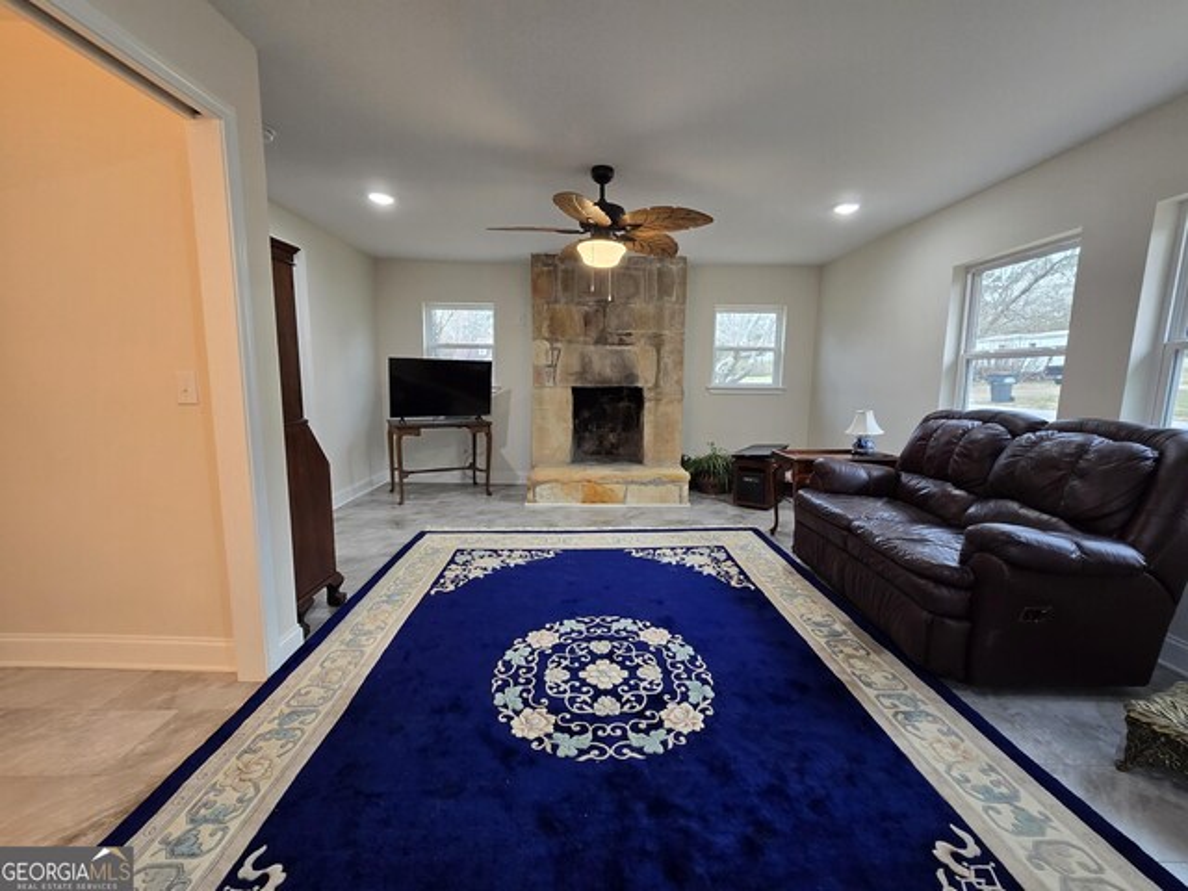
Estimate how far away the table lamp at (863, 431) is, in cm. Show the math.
Endpoints: (865, 409), (865, 454)
Real size ≈ 36.1 cm
Apparent size = 454 - 409 = 45 px
Focal length ≈ 470 px
Distance = focal length × real size / apparent size = 470 × 36.1 / 45 = 377.0 cm
